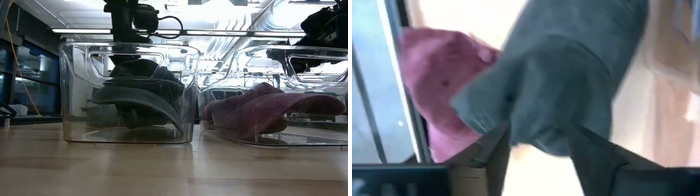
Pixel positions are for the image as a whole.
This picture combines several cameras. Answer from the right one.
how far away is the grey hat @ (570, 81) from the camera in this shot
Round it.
I'd estimate 16 cm.
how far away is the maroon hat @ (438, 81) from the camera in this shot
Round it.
I'd estimate 22 cm.
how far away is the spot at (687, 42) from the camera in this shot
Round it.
I'd estimate 20 cm.
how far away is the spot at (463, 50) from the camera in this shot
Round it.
I'd estimate 24 cm.
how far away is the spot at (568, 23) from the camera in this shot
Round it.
I'd estimate 17 cm.
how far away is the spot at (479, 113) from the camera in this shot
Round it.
I'd estimate 18 cm.
